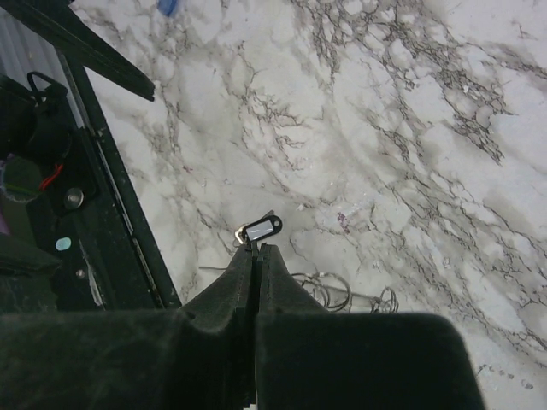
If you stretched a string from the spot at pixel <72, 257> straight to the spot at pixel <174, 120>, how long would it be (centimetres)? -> 22.3
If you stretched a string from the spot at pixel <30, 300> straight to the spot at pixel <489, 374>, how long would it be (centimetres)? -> 53.7
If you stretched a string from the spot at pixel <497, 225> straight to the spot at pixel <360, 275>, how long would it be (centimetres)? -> 14.4
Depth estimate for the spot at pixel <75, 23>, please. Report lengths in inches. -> 4.7
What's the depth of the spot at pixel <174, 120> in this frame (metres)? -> 0.441
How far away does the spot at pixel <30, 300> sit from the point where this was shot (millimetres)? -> 434
